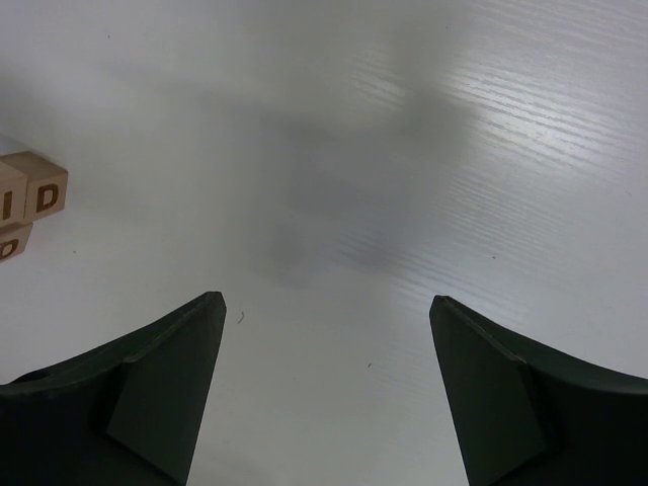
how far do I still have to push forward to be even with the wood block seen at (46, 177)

107 mm

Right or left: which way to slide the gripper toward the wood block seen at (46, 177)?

Left

